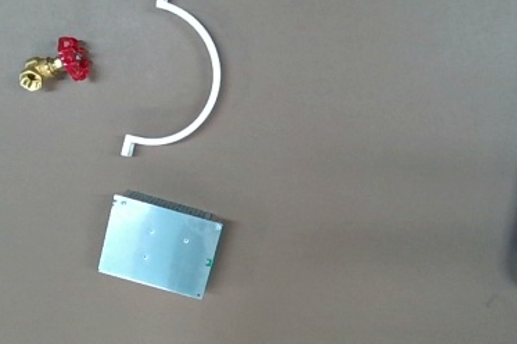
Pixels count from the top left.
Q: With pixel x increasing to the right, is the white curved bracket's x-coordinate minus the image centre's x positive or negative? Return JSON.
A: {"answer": "negative"}
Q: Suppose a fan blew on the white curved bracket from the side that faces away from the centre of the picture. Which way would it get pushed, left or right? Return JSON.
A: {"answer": "right"}
